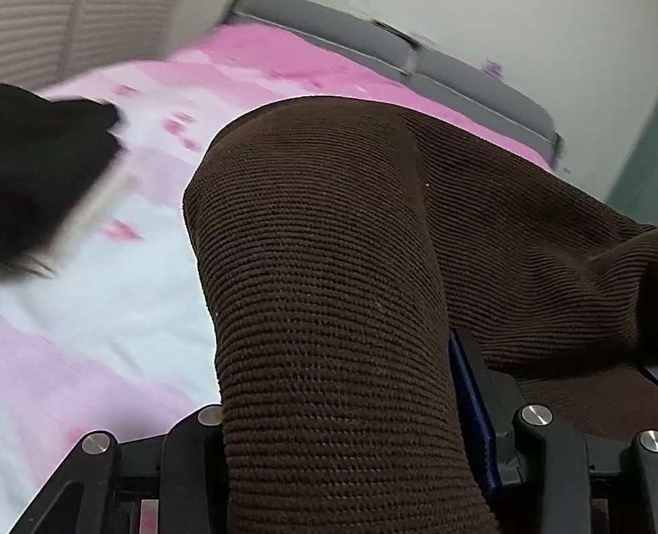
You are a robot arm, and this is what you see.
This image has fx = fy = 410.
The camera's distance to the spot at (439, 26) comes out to 73.0 inches.
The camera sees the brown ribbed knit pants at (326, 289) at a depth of 2.9 inches.
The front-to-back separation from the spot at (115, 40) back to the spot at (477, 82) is 12.9 inches.
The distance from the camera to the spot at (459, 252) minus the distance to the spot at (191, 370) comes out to -8.1 inches.
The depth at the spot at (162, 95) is 30.1 inches.
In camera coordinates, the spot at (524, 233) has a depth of 5.9 inches.
